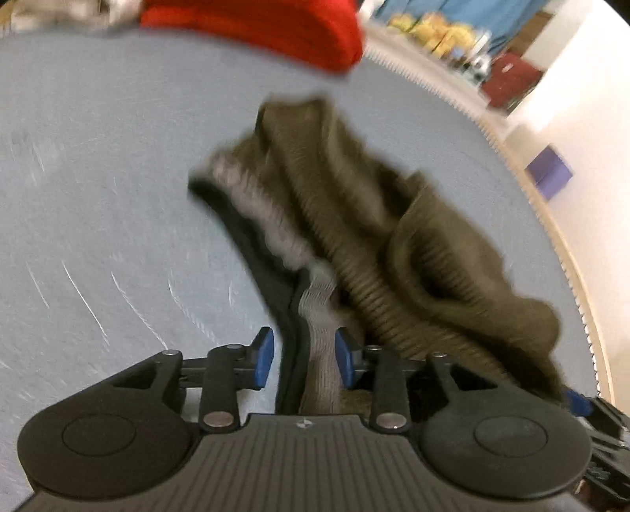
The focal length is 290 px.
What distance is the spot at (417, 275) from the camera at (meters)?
0.228 meters.
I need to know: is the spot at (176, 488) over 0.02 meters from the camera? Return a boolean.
True
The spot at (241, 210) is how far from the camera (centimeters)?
25.9 centimeters.
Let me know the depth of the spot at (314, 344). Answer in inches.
8.3 inches.
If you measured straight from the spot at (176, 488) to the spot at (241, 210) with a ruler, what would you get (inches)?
9.5 inches.
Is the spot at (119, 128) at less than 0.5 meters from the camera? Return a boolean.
True
